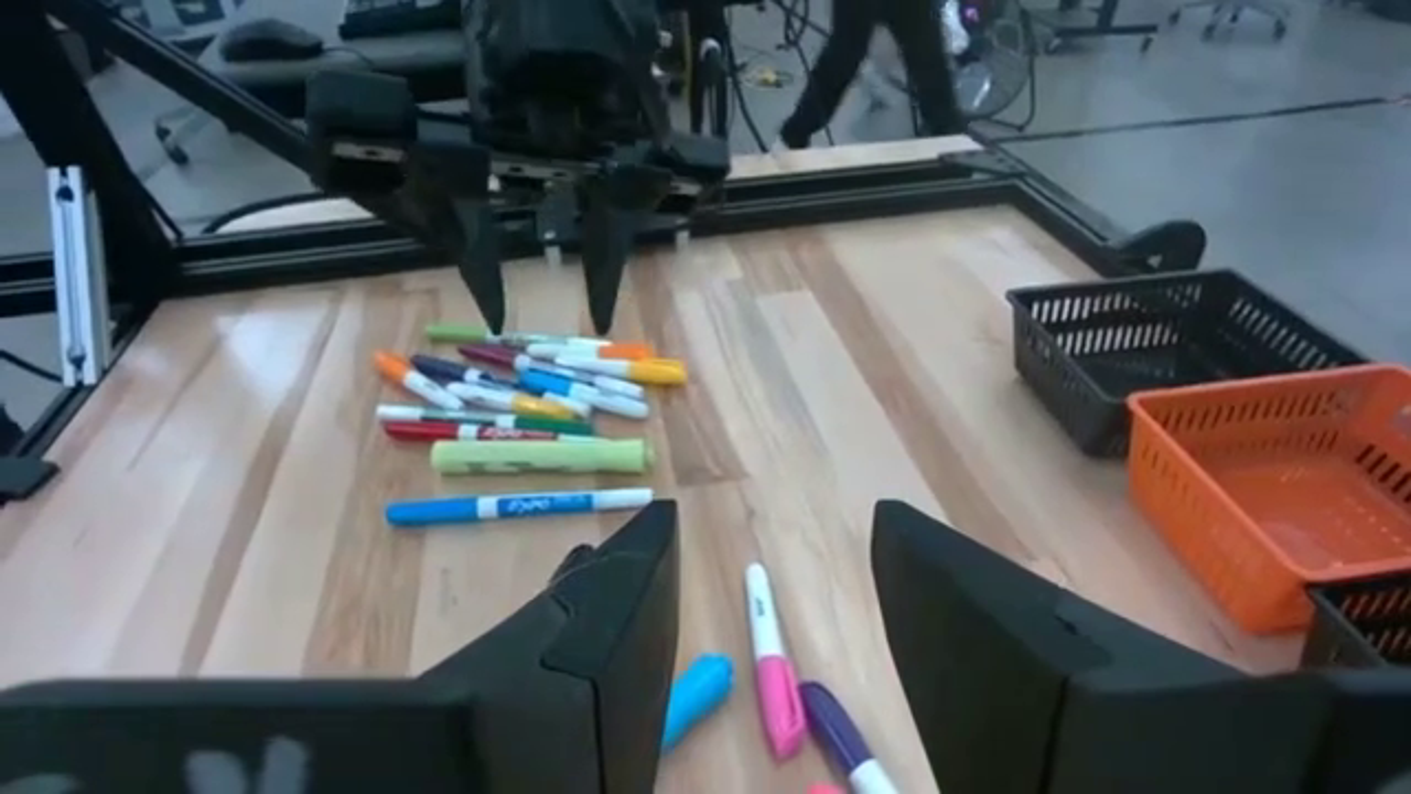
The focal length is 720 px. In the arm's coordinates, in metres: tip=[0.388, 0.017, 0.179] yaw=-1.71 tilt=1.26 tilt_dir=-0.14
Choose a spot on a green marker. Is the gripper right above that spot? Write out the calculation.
Green marker: pixel (620, 455)
Spot straight below the gripper: below the image
Gap right in the image ≈ -0.057 m
Gap up in the image ≈ 0.213 m
Image right, in the arm's axes = (cos(yaw), sin(yaw)) = (cos(-1.71), sin(-1.71)) = (-0.139, -0.990)
Image up, in the arm's axes = (-sin(yaw), cos(yaw)) = (0.990, -0.139)
Move = gap right · image right + gap up · image up = -0.057 · (-0.139, -0.990) + 0.213 · (0.990, -0.139) = (0.219, 0.027) m
New position = tip + move = (0.388, 0.017) + (0.219, 0.027) = (0.607, 0.044) m
Length of the move = √(0.219² + 0.027²) = 0.221 m
Lined up (within 0.02 m)? 0.221 ≥ 0.02, so no
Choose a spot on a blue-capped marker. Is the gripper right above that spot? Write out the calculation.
Blue-capped marker: pixel (516, 506)
Spot straight below the gripper: below the image
Gap right in the image ≈ -0.108 m
Gap up in the image ≈ 0.182 m
Image right, in the arm's axes = (cos(yaw), sin(yaw)) = (cos(-1.71), sin(-1.71)) = (-0.139, -0.990)
Image up, in the arm's axes = (-sin(yaw), cos(yaw)) = (0.990, -0.139)
Move = gap right · image right + gap up · image up = -0.108 · (-0.139, -0.990) + 0.182 · (0.990, -0.139) = (0.195, 0.082) m
New position = tip + move = (0.388, 0.017) + (0.195, 0.082) = (0.583, 0.099) m
Length of the move = √(0.195² + 0.082²) = 0.212 m
Lined up (within 0.02 m)? 0.212 ≥ 0.02, so no
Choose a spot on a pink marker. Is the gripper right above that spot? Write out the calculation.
Pink marker: pixel (777, 684)
Spot straight below the gripper: below the image
Gap right in the image ≈ 0.019 m
Gap up in the image ≈ 0.080 m
Image right, in the arm's axes = (cos(yaw), sin(yaw)) = (cos(-1.71), sin(-1.71)) = (-0.139, -0.990)
Image up, in the arm's axes = (-sin(yaw), cos(yaw)) = (0.990, -0.139)
Move = gap right · image right + gap up · image up = 0.019 · (-0.139, -0.990) + 0.080 · (0.990, -0.139) = (0.077, -0.030) m
New position = tip + move = (0.388, 0.017) + (0.077, -0.030) = (0.465, -0.013) m
Length of the move = √(0.077² + (-0.030)²) = 0.083 m
Lined up (within 0.02 m)? 0.083 ≥ 0.02, so no
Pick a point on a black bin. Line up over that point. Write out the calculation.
Black bin: pixel (1118, 338)
Spot straight below the gripper: below the image
Gap right in the image ≈ 0.259 m
Gap up in the image ≈ 0.317 m
Image right, in the arm's axes = (cos(yaw), sin(yaw)) = (cos(-1.71), sin(-1.71)) = (-0.139, -0.990)
Image up, in the arm's axes = (-sin(yaw), cos(yaw)) = (0.990, -0.139)
Move = gap right · image right + gap up · image up = 0.259 · (-0.139, -0.990) + 0.317 · (0.990, -0.139) = (0.278, -0.300) m
New position = tip + move = (0.388, 0.017) + (0.278, -0.300) = (0.666, -0.283) m
Length of the move = √(0.278² + (-0.300)²) = 0.409 m
Lined up before the move (within 0.02 m)? 0.409 ≥ 0.02, so no
